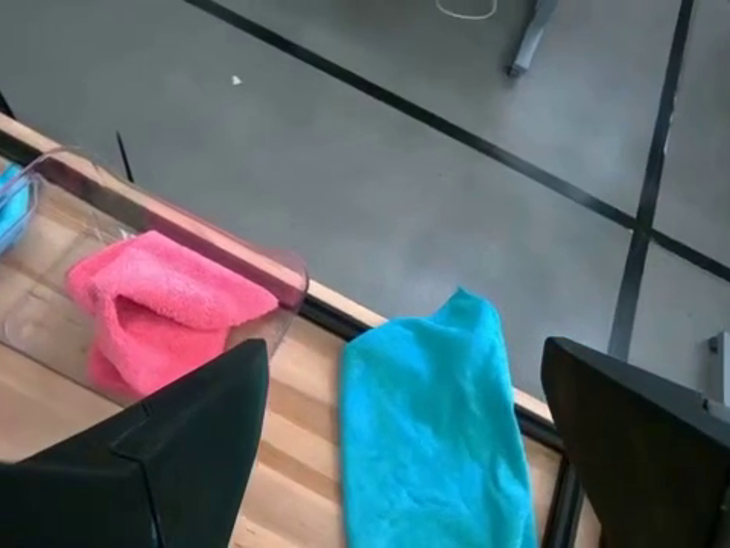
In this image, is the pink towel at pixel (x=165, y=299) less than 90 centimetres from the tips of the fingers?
Yep.

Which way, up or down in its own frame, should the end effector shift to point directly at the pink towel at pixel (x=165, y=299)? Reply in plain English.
For pointing at the pink towel at pixel (x=165, y=299), the required vertical shift in the end effector's frame is down.

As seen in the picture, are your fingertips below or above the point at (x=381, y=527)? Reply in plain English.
In the picture, the fingertips are above the point at (x=381, y=527).

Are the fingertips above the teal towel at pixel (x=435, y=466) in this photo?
Yep.

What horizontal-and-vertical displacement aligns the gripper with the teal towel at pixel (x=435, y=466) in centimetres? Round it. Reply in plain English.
It needs 6 centimetres to the right and 28 centimetres down.

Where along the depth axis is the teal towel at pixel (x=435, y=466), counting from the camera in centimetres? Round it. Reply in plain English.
46 centimetres, roughly.

